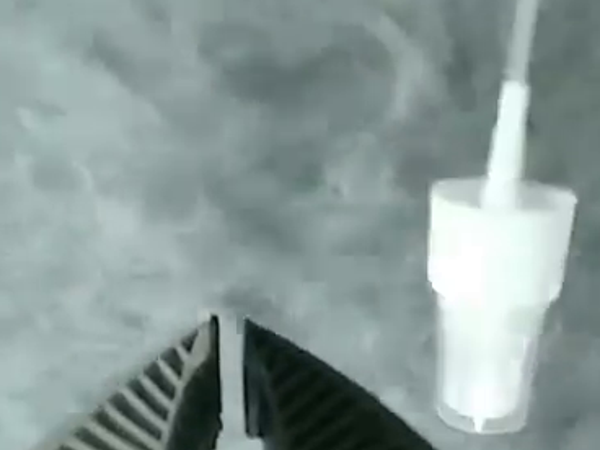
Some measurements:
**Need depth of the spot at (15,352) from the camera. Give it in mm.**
144 mm

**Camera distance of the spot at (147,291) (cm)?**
13.9 cm

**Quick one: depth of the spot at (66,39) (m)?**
0.129 m

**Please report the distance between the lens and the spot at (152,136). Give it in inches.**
5.2 in

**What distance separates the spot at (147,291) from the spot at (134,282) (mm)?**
3 mm

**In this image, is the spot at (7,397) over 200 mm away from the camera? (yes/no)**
No

